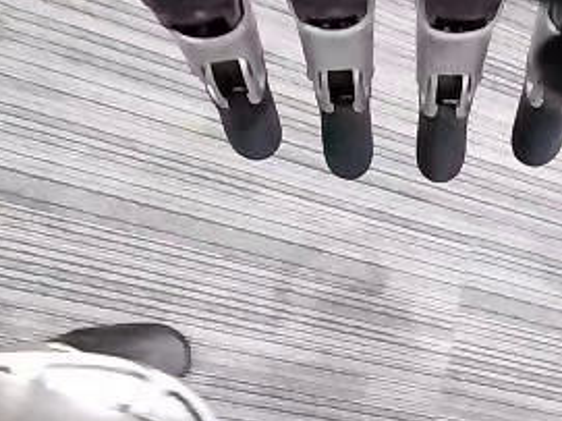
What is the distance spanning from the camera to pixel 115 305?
573mm

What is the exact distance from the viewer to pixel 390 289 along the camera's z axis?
0.597 meters

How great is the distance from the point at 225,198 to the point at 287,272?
86mm

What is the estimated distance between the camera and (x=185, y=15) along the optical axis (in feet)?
0.408

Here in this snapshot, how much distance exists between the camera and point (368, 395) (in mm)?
576

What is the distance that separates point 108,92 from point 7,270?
0.172 meters

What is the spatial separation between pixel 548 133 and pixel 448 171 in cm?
3.6

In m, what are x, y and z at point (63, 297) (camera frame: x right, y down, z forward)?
(-0.176, 0.076, 0.572)

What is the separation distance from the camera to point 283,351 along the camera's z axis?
0.578 meters

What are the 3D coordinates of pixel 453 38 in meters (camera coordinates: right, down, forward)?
(0.037, -0.037, 0.139)

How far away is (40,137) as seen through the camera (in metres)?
0.595

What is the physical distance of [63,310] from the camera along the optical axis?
569mm

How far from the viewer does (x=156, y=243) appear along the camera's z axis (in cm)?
58.6

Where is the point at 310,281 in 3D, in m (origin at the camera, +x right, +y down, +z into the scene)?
(0.028, 0.065, 0.592)

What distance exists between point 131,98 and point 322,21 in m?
0.491

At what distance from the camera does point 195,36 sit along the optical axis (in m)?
0.136

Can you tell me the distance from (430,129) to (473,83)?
0.80 inches

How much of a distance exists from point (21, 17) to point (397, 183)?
1.123ft
